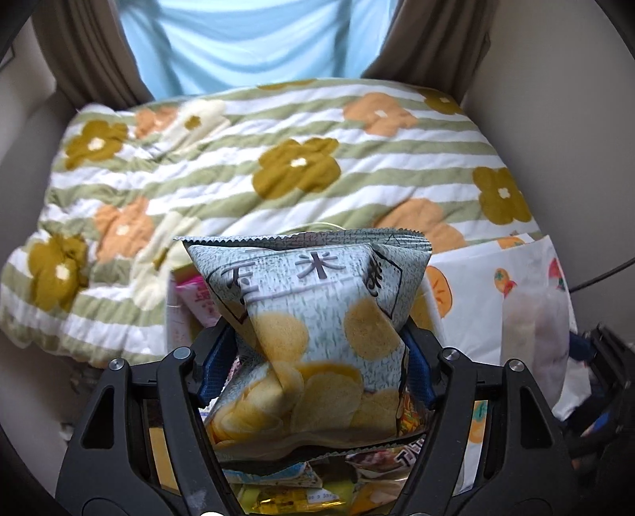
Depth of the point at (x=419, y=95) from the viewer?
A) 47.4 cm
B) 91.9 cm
B)
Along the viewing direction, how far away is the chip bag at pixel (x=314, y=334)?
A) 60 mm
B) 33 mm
A)
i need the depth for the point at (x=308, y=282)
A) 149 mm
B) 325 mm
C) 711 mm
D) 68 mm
D)
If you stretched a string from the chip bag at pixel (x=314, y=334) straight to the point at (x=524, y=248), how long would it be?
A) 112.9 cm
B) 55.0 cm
B)
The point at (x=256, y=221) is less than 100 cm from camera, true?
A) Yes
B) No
A)
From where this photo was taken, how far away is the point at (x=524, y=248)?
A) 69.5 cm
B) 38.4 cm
B)
